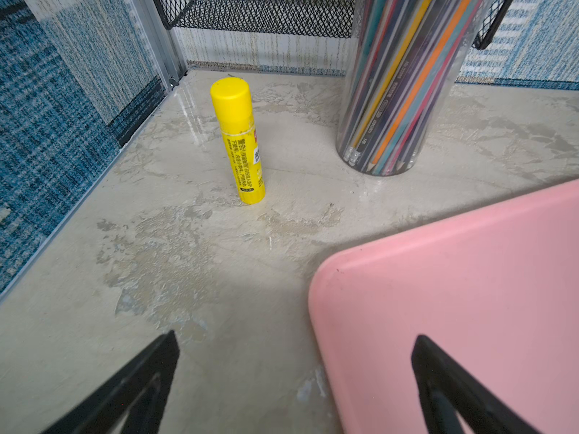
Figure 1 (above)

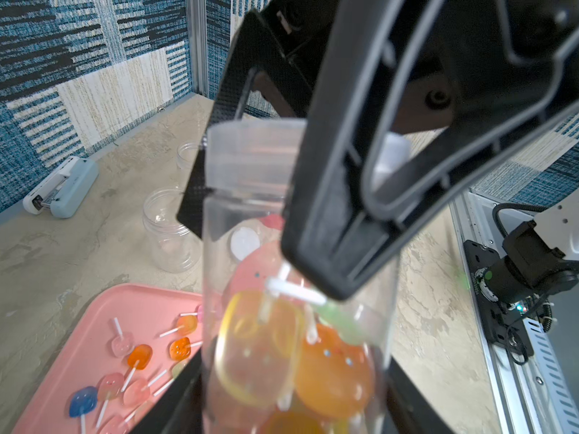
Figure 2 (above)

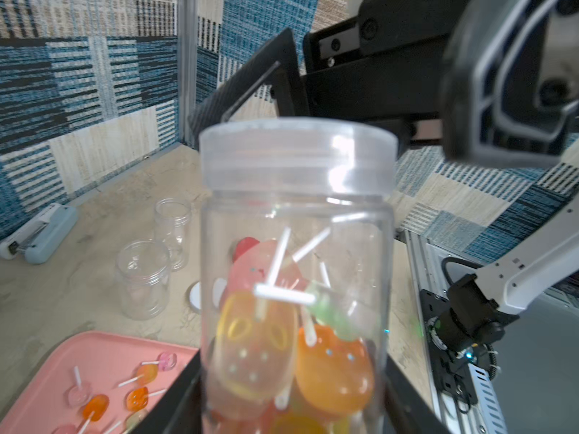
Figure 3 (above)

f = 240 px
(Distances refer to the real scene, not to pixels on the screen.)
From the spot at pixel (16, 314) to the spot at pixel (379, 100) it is 19.2 inches.
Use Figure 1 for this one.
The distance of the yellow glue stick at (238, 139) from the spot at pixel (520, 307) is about 8.4 inches.
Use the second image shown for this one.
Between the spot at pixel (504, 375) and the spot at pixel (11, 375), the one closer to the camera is the spot at pixel (11, 375).
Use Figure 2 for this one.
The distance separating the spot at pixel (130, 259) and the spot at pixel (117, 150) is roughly 9.3 inches.
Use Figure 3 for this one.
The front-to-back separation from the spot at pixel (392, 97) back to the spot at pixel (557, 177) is 16.2 inches.
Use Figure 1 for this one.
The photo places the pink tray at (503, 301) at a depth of 6.3 inches.
